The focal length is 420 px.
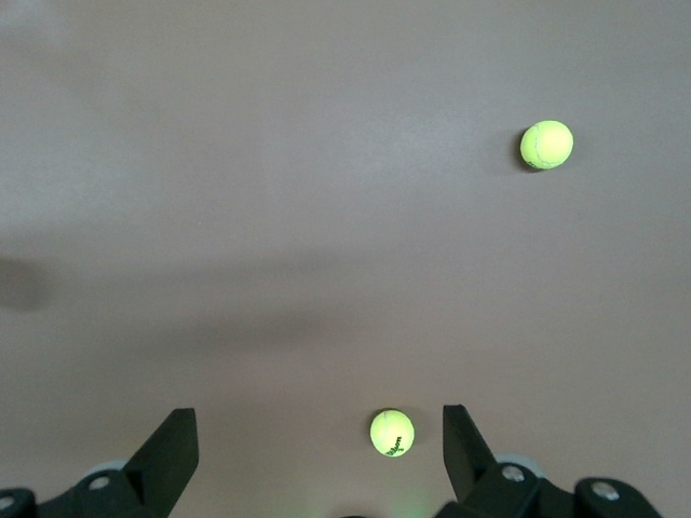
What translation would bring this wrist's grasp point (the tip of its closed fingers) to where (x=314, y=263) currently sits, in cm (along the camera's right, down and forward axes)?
(-4.1, -5.5, 48.6)

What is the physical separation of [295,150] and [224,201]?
0.13 m

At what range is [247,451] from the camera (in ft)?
2.31

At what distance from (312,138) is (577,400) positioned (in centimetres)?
60.0

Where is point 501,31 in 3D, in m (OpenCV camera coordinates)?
(0.218, -0.326, 0.590)

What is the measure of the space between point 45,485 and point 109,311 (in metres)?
0.34

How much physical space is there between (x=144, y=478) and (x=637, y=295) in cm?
74.4

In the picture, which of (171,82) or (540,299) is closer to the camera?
(171,82)

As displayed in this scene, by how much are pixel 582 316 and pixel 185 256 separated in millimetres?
634

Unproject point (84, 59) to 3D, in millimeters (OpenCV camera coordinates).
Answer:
(-383, -292, 602)

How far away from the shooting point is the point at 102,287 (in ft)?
2.16

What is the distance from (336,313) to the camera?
663 millimetres

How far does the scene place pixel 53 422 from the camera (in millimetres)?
699

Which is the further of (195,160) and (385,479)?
(385,479)

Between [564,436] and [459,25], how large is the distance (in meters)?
0.67

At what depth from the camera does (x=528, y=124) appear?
2.005 feet

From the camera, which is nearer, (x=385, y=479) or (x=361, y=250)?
(x=361, y=250)

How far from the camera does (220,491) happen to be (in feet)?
2.36

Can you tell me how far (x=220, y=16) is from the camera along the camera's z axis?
59.0 centimetres

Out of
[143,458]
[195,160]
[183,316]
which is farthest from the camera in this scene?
[183,316]

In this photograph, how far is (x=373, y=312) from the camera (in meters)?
0.66

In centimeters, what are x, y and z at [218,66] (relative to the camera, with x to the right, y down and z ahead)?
(-18.8, -28.2, 60.1)

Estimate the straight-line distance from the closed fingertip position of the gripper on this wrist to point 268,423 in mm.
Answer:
586

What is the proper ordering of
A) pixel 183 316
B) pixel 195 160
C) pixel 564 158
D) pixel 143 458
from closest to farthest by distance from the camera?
pixel 143 458 < pixel 564 158 < pixel 195 160 < pixel 183 316

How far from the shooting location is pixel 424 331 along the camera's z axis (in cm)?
66.6

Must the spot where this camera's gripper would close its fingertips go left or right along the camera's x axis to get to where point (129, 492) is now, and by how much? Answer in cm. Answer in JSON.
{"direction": "left", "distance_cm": 4.2}

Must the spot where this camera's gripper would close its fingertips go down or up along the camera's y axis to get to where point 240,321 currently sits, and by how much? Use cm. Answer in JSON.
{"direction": "down", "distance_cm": 3.7}
